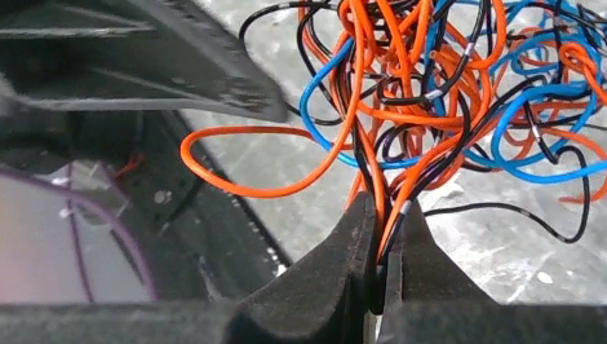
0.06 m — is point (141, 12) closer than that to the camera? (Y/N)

N.

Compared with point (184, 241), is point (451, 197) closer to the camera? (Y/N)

Y.

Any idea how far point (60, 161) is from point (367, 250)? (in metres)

0.418 m.

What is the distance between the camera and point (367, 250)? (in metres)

0.102 m.

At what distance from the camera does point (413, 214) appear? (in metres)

0.122 m.

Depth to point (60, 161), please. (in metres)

0.471 m.

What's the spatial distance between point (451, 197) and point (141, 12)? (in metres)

0.266 m.

